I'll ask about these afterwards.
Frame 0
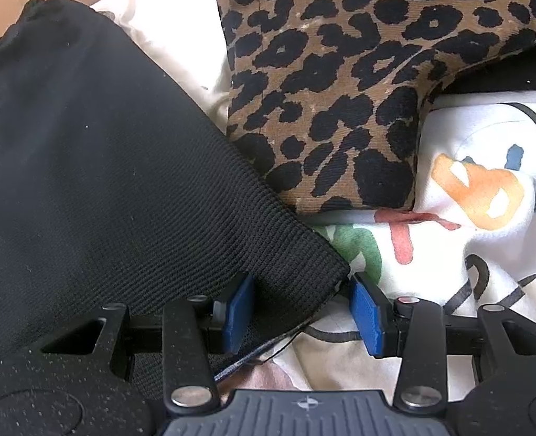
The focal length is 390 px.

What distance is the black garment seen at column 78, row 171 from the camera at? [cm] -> 21.6cm
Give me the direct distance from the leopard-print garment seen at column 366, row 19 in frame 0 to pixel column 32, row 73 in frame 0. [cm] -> 32.2cm
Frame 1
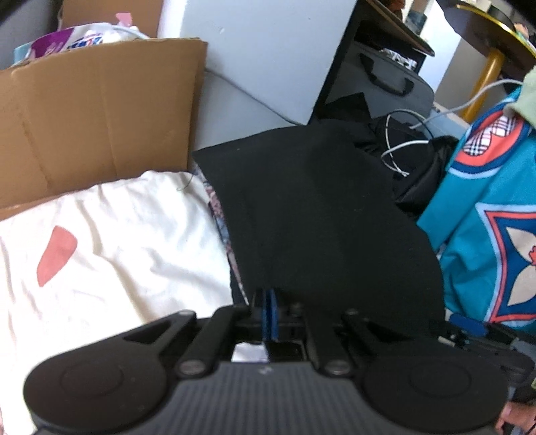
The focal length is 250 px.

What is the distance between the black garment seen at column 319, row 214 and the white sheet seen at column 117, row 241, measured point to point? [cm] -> 22.0cm
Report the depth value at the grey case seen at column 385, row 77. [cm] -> 50.3cm
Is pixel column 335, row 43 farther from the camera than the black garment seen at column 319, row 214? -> yes
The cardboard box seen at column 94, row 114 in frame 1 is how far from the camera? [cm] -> 21.5cm
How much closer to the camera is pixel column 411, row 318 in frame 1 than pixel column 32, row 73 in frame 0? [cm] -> 10.3cm
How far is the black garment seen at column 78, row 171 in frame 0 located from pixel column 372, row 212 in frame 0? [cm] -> 17.0cm
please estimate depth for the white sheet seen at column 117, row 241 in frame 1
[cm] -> 24.9cm
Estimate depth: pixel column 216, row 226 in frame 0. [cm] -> 15.7cm
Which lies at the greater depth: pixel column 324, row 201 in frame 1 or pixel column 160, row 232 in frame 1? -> pixel column 160, row 232 in frame 1
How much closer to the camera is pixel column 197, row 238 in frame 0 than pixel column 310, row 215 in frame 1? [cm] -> 5.2cm
